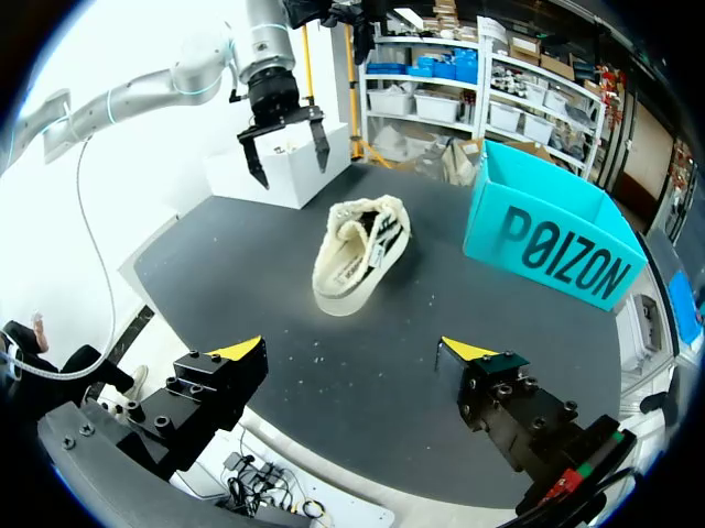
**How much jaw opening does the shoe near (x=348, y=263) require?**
112 mm.

